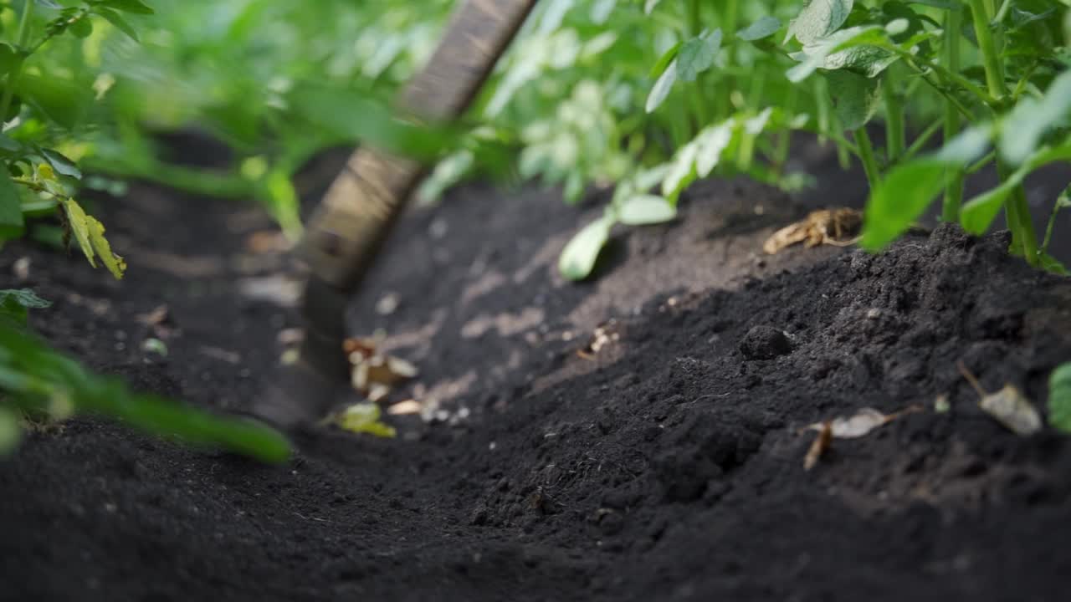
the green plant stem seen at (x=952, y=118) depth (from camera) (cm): 66
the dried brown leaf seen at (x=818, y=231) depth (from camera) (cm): 70
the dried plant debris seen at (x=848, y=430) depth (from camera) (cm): 49
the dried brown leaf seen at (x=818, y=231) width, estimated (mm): 19
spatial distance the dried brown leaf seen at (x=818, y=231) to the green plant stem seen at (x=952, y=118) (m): 0.09
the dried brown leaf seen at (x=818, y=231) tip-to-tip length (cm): 6
